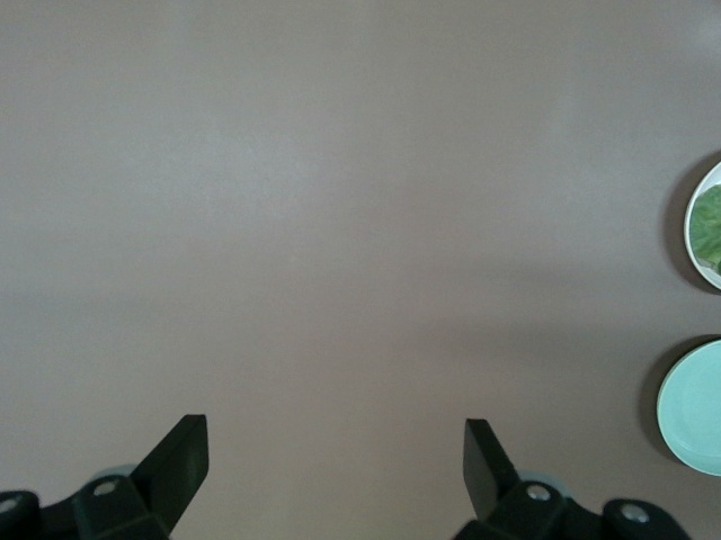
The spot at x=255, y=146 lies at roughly 58.8 cm from the camera.
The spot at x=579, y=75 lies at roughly 55.7 cm from the camera.
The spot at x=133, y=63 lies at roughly 57.9 cm from the camera.
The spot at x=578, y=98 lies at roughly 56.1 cm from the camera.
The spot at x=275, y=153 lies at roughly 58.9 cm from the camera.
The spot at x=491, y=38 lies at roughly 55.5 cm from the camera.
